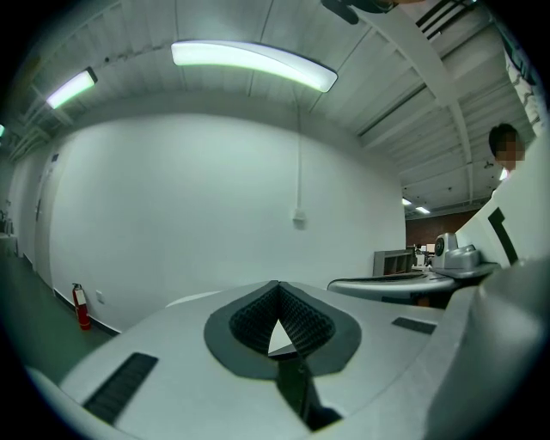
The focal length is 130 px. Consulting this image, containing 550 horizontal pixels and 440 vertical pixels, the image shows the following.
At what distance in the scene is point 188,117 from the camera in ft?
2.829

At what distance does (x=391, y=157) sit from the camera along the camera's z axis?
1.711 metres

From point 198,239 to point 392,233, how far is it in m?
2.233

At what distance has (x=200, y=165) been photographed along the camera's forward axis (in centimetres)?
85.8

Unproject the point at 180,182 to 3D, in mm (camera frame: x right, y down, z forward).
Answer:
(-698, -258, 801)

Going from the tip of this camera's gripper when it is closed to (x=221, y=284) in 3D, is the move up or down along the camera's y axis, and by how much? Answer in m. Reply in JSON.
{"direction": "down", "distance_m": 0.410}

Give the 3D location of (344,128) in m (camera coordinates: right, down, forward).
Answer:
(0.903, -1.203, 1.420)

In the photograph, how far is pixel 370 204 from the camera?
1.346m

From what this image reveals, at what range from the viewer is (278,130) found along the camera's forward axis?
1.100m

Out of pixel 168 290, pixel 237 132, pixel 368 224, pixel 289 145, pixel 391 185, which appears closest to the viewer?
pixel 168 290

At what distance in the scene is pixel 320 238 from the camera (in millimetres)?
1070

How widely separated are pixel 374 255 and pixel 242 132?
1875 mm

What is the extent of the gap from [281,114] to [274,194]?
35.88 inches

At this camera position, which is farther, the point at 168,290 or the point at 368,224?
the point at 368,224

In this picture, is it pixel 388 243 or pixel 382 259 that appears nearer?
pixel 382 259

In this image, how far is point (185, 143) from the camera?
835 millimetres

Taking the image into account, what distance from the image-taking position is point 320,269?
1.034 meters

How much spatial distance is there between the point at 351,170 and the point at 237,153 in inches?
48.49

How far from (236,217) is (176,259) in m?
0.513

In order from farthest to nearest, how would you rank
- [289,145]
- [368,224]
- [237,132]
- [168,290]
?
[368,224] > [289,145] > [237,132] > [168,290]

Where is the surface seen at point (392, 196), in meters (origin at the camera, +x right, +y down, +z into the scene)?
(1.730, -0.324, 1.552)

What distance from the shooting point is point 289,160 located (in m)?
1.085

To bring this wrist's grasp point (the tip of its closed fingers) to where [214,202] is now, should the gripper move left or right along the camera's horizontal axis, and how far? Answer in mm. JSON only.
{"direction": "left", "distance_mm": 448}

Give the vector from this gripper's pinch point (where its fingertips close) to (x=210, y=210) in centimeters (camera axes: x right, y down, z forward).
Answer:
(-47.3, -10.8, 73.5)

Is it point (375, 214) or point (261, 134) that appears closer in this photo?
point (261, 134)

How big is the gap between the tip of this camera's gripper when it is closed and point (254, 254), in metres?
0.829

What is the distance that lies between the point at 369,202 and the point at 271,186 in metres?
1.199
